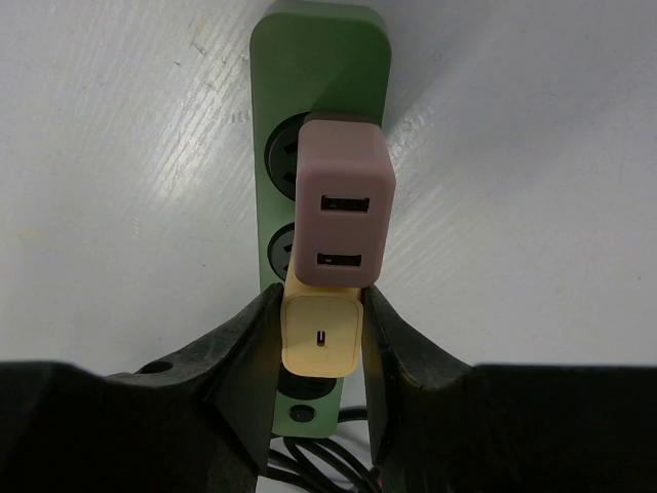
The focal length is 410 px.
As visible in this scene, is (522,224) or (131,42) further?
(522,224)

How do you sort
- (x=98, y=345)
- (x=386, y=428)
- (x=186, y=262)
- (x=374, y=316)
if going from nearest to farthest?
(x=386, y=428) < (x=374, y=316) < (x=186, y=262) < (x=98, y=345)

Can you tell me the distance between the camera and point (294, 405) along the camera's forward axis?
0.240 m

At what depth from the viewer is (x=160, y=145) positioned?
17.6cm

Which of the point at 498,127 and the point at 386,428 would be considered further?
the point at 498,127

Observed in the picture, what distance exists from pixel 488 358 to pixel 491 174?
135mm

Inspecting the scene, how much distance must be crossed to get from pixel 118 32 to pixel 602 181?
0.696 ft

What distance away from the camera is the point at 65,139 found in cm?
17.5

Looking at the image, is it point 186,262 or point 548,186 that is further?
point 186,262

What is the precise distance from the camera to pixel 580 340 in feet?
0.815

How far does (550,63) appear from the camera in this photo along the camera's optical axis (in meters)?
0.153

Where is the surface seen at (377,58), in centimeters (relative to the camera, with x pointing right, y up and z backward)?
(1.3, 5.9, -12.7)

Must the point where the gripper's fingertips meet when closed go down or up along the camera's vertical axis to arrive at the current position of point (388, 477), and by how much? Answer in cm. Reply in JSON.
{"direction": "down", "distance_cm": 2.6}

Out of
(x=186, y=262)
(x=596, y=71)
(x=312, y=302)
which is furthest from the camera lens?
(x=186, y=262)

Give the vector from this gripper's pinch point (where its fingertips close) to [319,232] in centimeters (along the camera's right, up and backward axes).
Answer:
(0.1, 2.2, 3.4)

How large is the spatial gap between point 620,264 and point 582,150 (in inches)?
3.03

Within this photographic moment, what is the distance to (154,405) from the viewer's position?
4.9 centimetres

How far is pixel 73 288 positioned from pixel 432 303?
0.677 ft

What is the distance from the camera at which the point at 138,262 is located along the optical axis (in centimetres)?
21.7

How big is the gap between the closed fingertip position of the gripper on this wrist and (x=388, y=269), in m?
0.075

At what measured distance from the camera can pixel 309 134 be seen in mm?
119

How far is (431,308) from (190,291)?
0.139 metres

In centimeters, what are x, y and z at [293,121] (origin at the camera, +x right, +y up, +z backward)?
(-1.5, 4.2, -13.8)

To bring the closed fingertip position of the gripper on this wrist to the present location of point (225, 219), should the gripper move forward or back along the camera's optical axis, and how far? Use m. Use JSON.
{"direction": "forward", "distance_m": 0.050}

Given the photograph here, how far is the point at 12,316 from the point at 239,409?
237 millimetres

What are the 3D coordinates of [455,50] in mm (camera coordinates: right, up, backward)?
(45, 73, -151)

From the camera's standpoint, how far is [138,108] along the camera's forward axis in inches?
6.55
